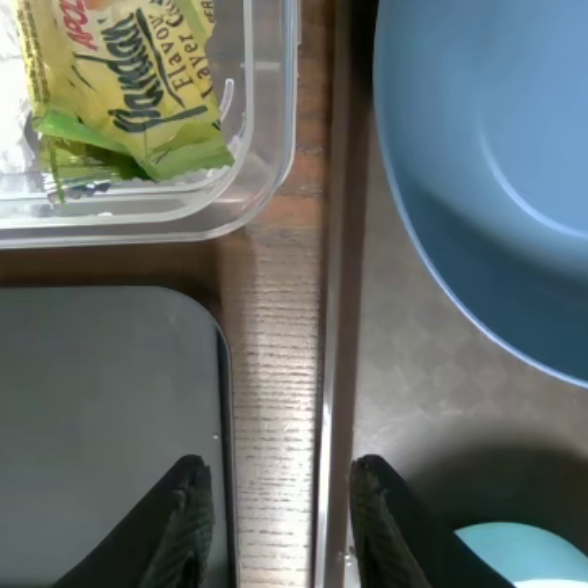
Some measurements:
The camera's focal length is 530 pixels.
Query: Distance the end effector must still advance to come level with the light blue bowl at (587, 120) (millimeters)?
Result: It's 128 mm.
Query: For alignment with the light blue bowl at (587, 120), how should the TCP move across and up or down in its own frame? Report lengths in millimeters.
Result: Shift 113 mm to the right and 45 mm up.
